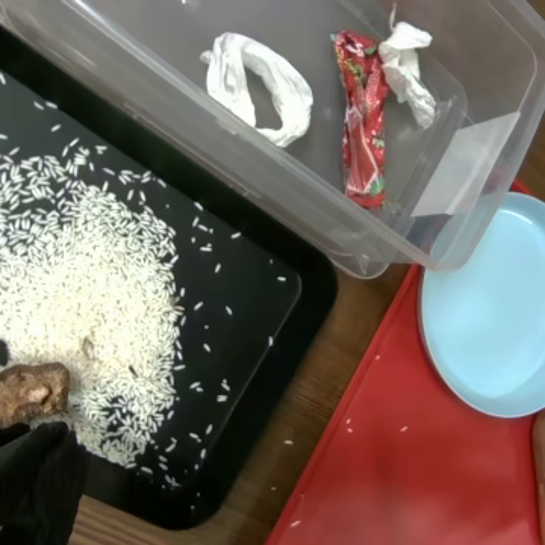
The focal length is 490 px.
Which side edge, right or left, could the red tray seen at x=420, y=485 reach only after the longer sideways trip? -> left
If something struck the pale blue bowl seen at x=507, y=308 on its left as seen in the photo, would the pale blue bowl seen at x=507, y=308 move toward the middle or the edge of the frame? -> the edge
